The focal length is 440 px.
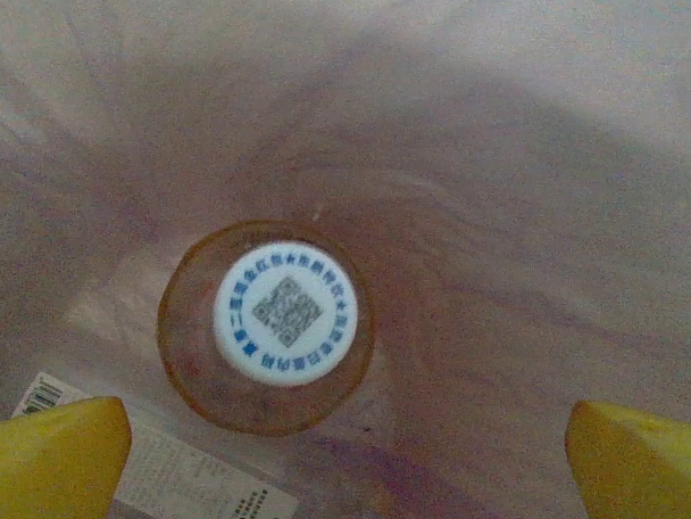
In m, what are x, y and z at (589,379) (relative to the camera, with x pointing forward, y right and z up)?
(0.312, 0.173, -0.085)

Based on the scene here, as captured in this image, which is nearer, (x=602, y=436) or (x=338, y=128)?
(x=602, y=436)

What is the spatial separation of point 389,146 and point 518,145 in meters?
0.095

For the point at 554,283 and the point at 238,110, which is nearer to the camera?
the point at 238,110

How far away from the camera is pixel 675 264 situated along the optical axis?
1.150 feet

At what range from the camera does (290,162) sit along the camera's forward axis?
0.295 meters

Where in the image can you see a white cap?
(285, 314)

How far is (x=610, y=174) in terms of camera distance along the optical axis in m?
0.332

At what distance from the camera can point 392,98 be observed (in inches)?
11.61

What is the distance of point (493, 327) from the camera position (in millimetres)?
305

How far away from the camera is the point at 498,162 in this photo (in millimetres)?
322

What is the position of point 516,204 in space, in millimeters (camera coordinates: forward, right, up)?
(328, 127, 41)

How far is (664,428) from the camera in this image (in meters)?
0.077

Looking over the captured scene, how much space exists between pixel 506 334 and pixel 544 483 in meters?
0.099

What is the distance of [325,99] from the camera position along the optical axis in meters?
0.292

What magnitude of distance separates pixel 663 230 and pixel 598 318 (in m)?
0.098

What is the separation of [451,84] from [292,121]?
10.9 centimetres

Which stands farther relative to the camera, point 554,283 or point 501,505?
point 554,283
